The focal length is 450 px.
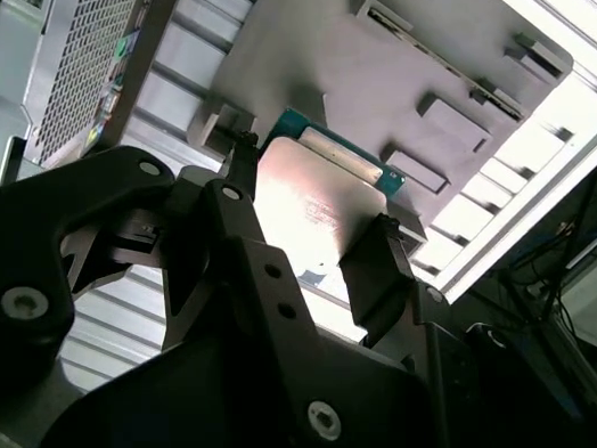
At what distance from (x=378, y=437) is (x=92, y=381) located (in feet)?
1.778

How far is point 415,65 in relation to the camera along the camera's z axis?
0.333m

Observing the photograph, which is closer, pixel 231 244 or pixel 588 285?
pixel 231 244

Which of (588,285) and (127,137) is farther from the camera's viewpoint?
(588,285)

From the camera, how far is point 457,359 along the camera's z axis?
0.092 metres

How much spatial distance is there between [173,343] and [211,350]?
26mm

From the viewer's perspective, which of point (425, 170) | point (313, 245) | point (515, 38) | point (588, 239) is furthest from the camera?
point (588, 239)

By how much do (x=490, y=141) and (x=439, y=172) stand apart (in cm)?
4.5

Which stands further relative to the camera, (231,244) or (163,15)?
(163,15)

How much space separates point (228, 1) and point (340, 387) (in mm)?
310

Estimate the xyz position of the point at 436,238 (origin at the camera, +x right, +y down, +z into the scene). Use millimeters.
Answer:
(127, 14, 422)

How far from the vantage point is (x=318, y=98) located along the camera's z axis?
334 millimetres

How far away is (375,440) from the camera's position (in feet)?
0.226

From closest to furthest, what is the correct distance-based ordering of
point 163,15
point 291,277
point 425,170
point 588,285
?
point 291,277 < point 163,15 < point 425,170 < point 588,285

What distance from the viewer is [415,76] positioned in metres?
0.337

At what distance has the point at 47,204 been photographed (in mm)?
78

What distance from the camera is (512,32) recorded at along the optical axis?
0.322m

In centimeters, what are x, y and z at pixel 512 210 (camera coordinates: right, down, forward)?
(18.7, -1.2, 40.5)

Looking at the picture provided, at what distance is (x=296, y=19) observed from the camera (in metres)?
0.316

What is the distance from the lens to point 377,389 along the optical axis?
0.263 ft

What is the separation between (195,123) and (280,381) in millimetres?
320

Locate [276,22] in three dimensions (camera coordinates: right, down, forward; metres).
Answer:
(-0.016, -0.141, 0.317)

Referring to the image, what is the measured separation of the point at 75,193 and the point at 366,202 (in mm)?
88
